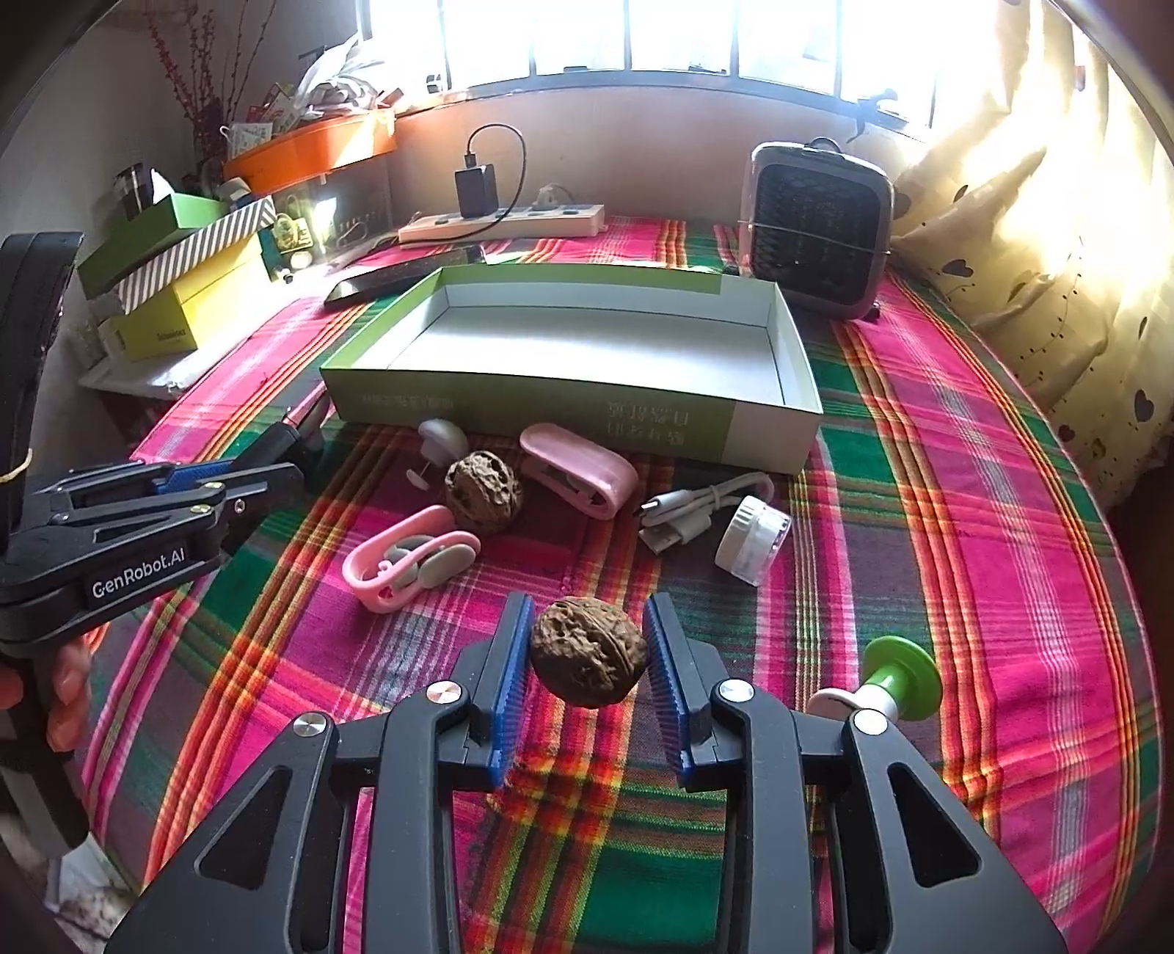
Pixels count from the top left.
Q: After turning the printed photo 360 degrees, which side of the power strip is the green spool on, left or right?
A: Right
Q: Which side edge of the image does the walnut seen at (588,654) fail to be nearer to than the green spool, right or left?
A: Right
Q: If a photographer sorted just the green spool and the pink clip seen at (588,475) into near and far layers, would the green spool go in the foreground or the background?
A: The foreground
